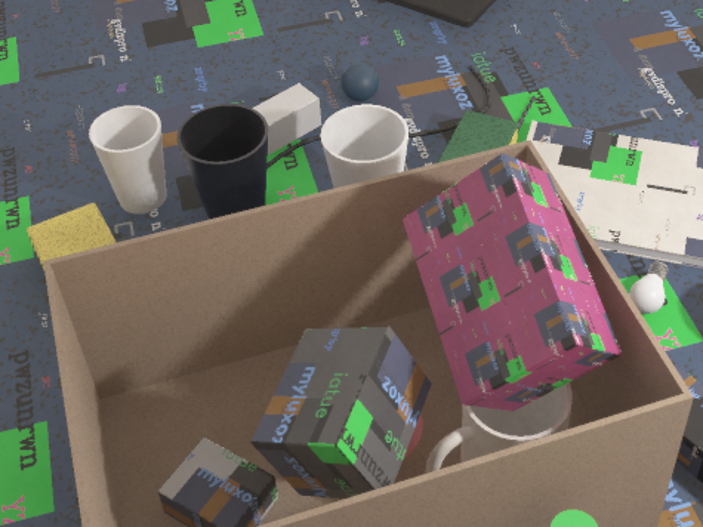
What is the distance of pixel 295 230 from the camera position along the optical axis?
861mm

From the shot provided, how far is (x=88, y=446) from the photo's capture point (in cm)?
76.2

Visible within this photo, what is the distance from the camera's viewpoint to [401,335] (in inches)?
37.86

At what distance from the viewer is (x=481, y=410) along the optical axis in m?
0.863

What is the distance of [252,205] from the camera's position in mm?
1049

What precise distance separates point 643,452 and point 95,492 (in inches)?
14.11

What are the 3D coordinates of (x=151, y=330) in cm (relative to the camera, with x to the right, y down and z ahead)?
(-15.8, 5.3, 89.5)

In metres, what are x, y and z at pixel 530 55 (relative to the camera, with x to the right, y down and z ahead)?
(0.198, -0.230, 1.216)

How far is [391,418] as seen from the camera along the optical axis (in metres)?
0.763

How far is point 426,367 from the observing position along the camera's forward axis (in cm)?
93.7

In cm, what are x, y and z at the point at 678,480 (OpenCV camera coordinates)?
(25.1, 16.7, 85.7)

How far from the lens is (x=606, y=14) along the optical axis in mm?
1261

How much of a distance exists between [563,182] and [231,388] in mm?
374

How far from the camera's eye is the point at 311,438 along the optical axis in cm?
73.0
